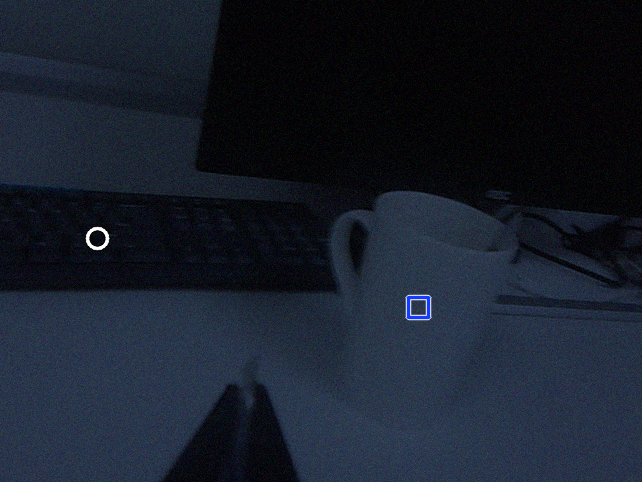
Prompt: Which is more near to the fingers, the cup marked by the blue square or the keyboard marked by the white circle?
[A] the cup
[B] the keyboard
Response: [A]

